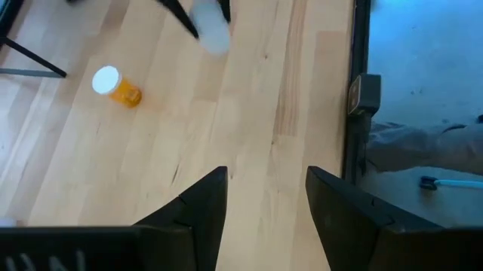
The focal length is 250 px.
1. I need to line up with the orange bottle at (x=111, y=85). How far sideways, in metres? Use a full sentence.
The left-right offset of the orange bottle at (x=111, y=85) with respect to the end effector is 0.209 m to the left.
